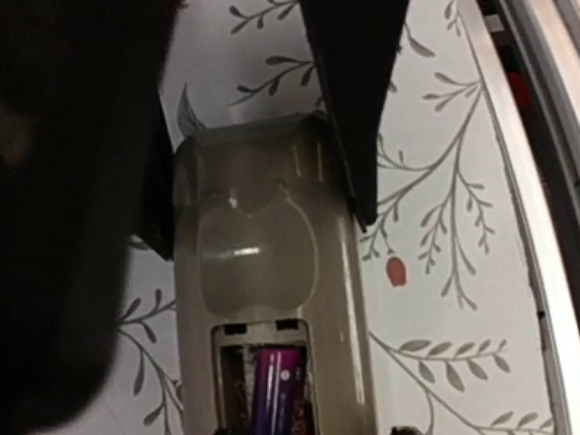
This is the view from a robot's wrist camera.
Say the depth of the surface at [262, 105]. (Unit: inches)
6.3 in

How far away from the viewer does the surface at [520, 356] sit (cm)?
12.5 cm

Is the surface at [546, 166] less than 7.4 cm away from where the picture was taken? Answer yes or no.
no

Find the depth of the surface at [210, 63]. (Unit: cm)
16.8 cm

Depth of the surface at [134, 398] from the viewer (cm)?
14.3 cm

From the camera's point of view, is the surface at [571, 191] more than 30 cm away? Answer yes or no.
no

